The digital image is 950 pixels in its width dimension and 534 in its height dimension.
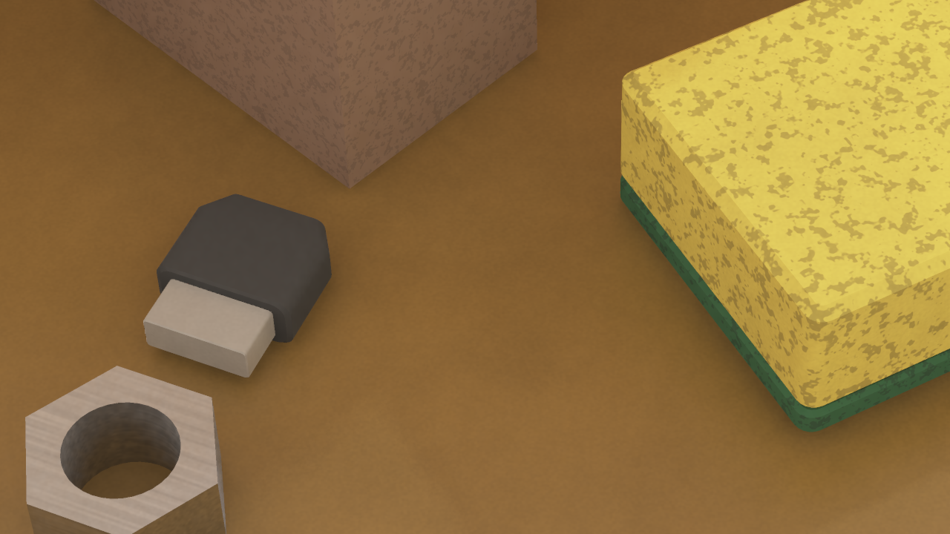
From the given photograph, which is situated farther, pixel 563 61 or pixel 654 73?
pixel 563 61

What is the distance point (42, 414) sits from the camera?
19.36 inches

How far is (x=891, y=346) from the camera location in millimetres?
497

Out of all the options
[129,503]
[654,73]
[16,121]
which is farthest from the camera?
[16,121]

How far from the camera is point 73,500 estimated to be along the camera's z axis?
0.48m

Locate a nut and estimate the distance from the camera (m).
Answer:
(117, 435), 0.500 m

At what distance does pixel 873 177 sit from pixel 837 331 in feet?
0.10

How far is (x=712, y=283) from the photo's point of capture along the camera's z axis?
1.693 feet

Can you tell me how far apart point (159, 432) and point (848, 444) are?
121 mm

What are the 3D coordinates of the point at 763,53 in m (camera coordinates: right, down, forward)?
(0.052, -0.039, 0.521)

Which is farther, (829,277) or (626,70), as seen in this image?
(626,70)

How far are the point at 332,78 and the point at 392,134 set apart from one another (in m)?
0.03

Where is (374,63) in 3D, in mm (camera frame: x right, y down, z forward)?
(-19, -38, 529)

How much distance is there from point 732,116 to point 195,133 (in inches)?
4.36

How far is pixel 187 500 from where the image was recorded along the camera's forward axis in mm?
479

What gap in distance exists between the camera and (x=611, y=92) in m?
0.56

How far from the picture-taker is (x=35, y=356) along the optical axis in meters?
0.52

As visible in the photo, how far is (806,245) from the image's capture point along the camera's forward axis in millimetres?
490
